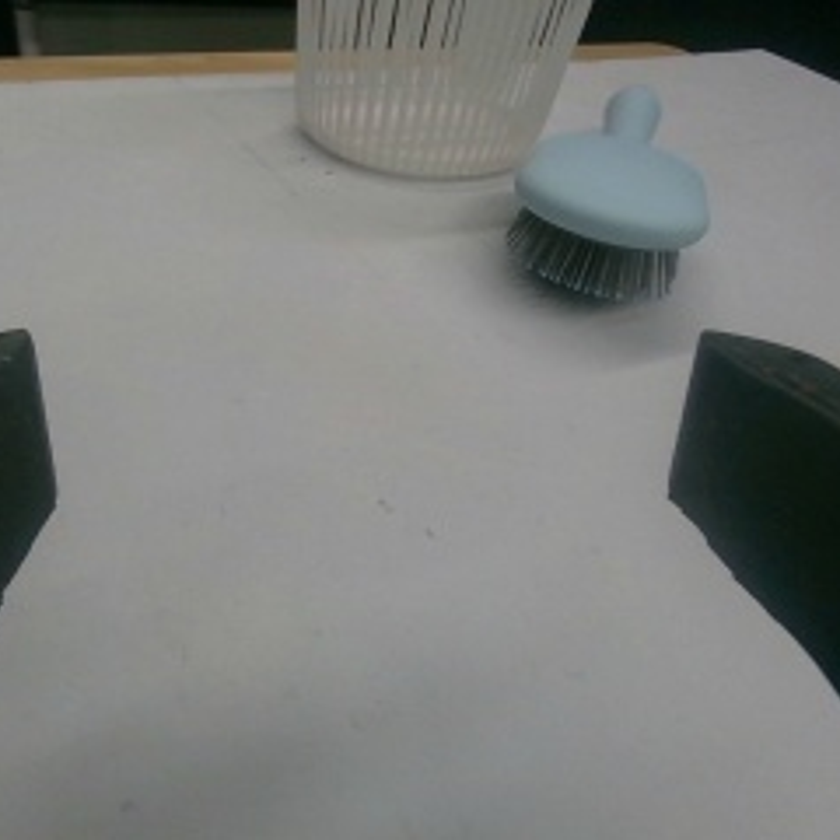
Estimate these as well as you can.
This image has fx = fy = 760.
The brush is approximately 7.2cm in width.
